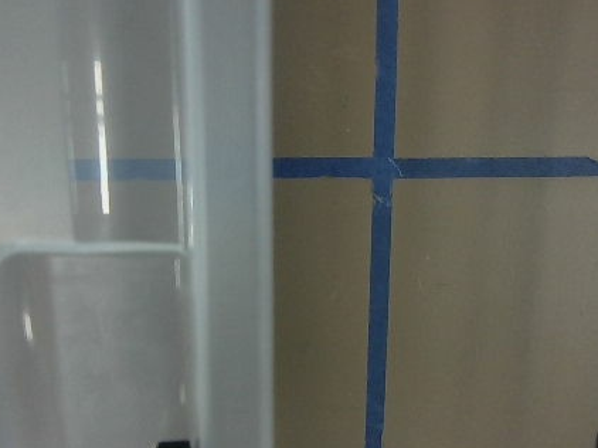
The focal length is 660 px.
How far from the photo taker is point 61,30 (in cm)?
29.2

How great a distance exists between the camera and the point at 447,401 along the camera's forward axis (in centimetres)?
35.1

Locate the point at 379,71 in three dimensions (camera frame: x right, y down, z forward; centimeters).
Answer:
(3.7, -7.0, 30.1)

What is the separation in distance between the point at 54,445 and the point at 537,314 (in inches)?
10.05

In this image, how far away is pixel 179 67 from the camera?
0.298 metres

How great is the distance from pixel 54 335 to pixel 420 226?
0.184 m

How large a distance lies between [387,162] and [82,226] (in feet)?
0.482

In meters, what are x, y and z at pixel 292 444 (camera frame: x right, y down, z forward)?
(-0.003, 0.118, 0.355)

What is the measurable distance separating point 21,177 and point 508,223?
9.13 inches

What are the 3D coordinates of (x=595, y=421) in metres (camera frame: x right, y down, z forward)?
(0.165, 0.110, 0.358)

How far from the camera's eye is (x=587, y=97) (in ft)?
1.007

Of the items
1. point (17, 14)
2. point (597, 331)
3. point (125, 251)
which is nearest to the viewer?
point (17, 14)

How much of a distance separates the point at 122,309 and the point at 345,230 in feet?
0.373

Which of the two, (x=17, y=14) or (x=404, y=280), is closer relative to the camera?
(x=17, y=14)

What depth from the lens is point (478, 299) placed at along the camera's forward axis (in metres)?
0.335

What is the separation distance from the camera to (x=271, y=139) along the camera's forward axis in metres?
0.308

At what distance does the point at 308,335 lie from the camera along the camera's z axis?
0.337 m

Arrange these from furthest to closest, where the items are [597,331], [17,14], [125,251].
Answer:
1. [597,331]
2. [125,251]
3. [17,14]

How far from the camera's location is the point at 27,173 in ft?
1.015

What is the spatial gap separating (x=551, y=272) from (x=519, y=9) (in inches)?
5.21

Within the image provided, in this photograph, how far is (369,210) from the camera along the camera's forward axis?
0.320m

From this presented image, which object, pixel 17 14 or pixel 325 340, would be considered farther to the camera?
pixel 325 340

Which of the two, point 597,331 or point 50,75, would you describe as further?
point 597,331
